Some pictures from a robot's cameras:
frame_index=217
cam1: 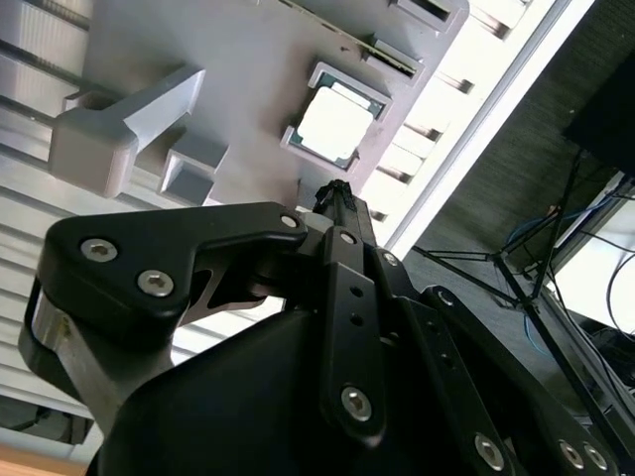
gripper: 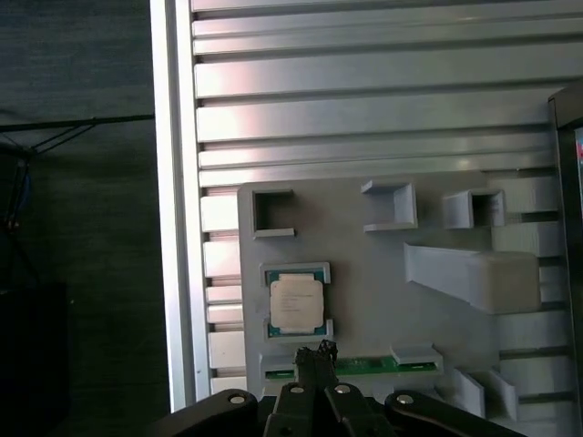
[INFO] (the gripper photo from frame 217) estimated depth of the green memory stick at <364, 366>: 29.3cm
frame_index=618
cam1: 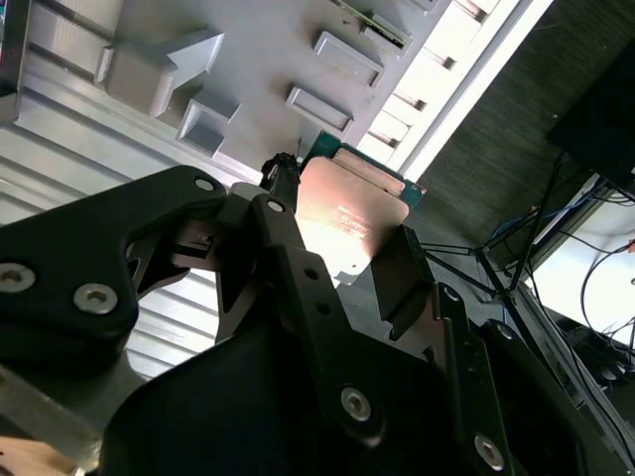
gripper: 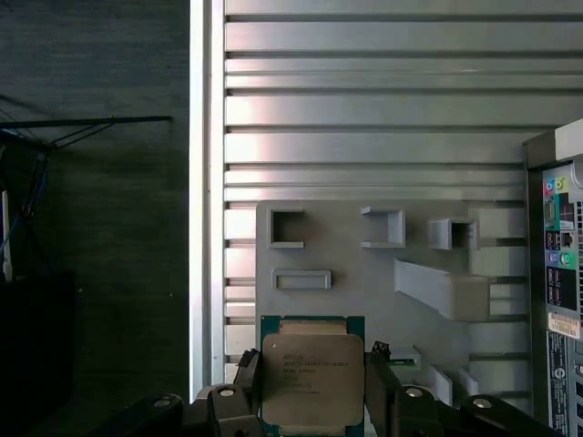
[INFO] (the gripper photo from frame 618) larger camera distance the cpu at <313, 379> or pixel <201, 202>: pixel <201, 202>
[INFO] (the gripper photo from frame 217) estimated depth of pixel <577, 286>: 29.7cm
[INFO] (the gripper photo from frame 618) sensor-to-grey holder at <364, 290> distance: 36.7cm
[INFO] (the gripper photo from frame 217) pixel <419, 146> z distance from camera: 31.9cm
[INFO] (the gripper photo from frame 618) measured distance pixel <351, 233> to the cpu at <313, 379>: 23.0cm
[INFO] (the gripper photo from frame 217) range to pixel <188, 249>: 31.8cm
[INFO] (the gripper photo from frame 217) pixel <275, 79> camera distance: 32.0cm
